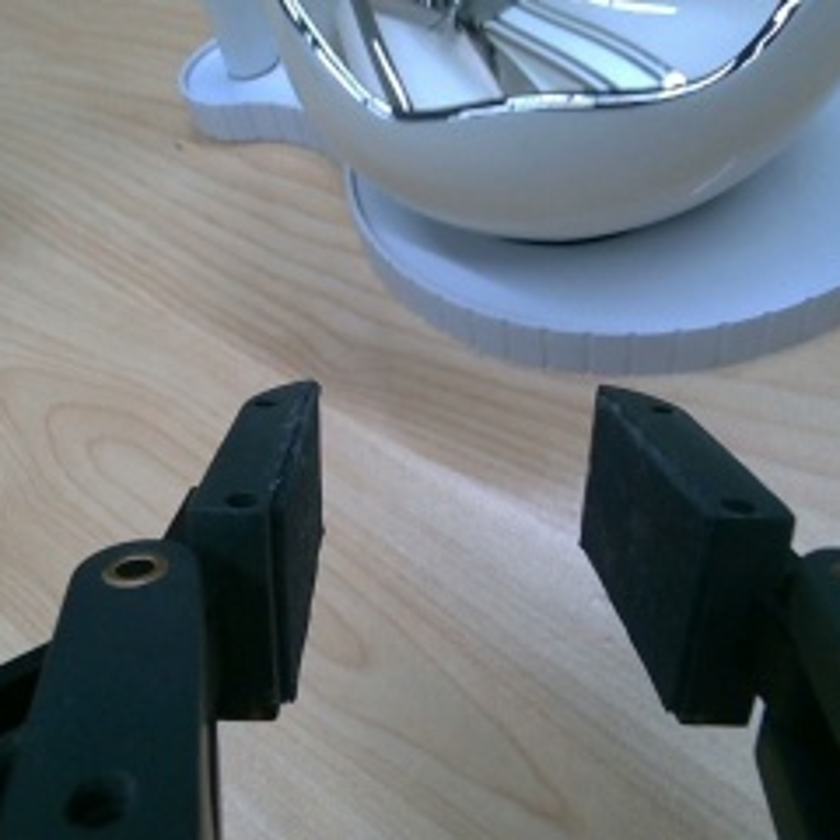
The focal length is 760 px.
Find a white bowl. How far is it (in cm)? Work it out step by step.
Position in the image: (579, 159)
Endpoints: (313, 120), (803, 120)
Apparent size = 803 - 313 = 490 px
Actual size: about 10.1 cm
Depth = focal length * actual size / apparent size = 760 * 10.1 / 490 = 15.7 cm
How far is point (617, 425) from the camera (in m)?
0.096
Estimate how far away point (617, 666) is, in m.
0.149
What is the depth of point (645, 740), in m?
0.140
